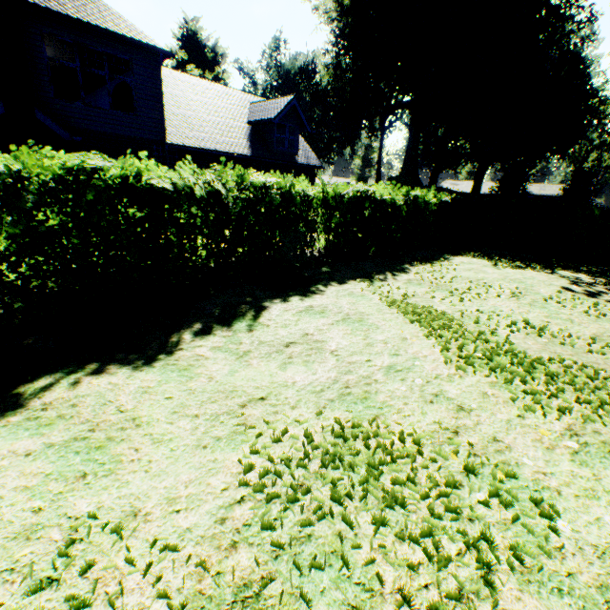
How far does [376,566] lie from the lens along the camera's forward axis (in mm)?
2014

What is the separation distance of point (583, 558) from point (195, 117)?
782 inches

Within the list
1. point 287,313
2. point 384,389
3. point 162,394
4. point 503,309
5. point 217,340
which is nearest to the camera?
point 162,394

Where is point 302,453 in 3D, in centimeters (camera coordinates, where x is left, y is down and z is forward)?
(2, 140, 289)

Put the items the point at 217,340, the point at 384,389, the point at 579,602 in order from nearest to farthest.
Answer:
the point at 579,602 → the point at 384,389 → the point at 217,340

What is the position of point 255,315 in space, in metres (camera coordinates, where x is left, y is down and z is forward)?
(0.88, 0.18, 5.45)

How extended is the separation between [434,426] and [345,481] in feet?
4.19

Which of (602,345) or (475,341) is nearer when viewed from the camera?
(475,341)

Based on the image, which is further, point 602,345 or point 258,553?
point 602,345

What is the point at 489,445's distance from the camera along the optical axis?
10.1ft

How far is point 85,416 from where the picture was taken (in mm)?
3137

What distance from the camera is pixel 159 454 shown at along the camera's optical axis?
2779 millimetres

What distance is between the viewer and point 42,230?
468 cm

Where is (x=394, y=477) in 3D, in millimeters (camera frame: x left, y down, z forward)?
(-777, 1499, 2658)

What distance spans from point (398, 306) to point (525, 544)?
439cm

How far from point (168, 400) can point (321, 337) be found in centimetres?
238

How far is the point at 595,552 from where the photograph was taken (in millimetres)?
2189

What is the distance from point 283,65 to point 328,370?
67.9 metres

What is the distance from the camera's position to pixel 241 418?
10.9ft

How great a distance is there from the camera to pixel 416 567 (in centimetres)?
197

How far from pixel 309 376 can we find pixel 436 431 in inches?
64.1

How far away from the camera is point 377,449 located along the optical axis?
2.97 meters

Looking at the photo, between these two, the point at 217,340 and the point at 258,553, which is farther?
the point at 217,340
